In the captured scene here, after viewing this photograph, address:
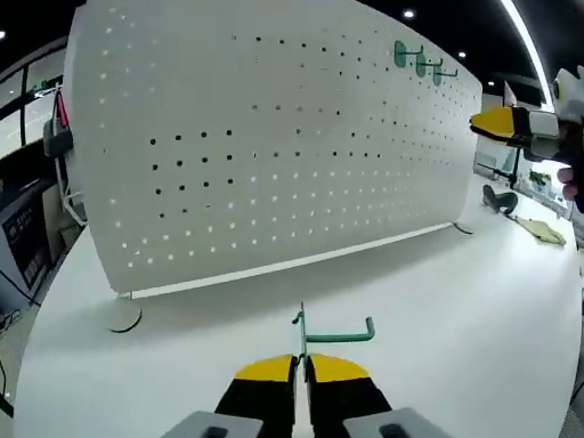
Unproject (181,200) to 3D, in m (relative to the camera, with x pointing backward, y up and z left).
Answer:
(-0.234, 0.021, 0.115)

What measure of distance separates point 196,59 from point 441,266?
440mm

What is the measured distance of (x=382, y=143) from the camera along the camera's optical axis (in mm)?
316

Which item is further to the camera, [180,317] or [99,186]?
[180,317]

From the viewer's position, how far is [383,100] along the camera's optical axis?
0.29 meters

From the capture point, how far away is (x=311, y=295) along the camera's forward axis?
277mm

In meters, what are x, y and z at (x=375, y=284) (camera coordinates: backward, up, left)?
(-0.299, -0.086, -0.112)

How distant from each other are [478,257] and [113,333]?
1.971 ft

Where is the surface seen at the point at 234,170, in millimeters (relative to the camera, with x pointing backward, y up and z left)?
(-247, 52, 61)

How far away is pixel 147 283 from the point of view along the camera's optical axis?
24.8 centimetres

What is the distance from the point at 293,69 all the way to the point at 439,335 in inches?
13.21

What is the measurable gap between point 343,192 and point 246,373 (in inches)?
10.81

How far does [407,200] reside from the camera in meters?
0.39

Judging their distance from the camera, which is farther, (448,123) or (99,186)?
(448,123)

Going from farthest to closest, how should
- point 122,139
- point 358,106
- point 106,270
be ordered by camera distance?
1. point 358,106
2. point 106,270
3. point 122,139

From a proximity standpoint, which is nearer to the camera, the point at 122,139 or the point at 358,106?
the point at 122,139

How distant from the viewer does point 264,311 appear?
250 millimetres

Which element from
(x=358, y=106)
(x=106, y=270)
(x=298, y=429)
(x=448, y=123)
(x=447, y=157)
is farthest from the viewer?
(x=447, y=157)

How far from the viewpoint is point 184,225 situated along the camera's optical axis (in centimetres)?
24.5

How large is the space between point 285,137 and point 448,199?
0.41 metres

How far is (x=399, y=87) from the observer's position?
288mm

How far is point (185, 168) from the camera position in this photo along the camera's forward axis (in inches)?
8.79

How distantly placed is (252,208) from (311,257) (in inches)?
5.02
